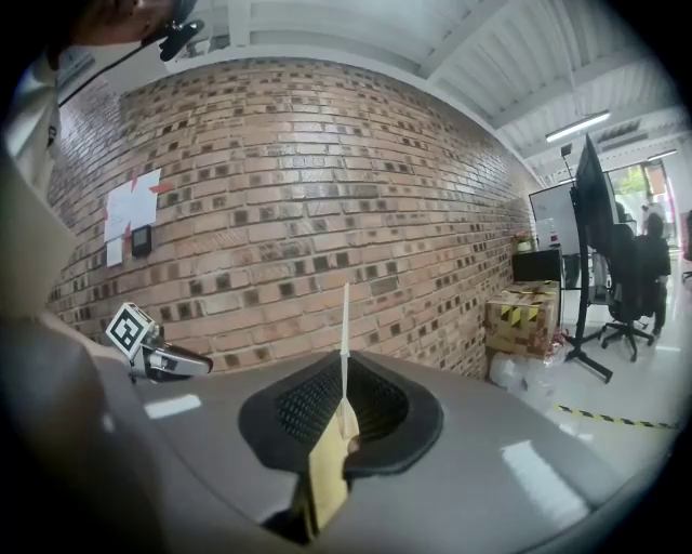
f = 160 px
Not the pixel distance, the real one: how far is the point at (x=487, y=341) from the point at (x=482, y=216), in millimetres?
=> 823 millimetres
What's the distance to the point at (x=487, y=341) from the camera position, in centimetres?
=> 82.4 centimetres
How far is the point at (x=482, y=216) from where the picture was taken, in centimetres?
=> 87.4 centimetres
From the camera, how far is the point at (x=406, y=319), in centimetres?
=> 62.3 centimetres
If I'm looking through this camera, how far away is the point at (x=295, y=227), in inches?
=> 19.7 inches
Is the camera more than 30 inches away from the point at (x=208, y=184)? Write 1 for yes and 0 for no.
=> 0
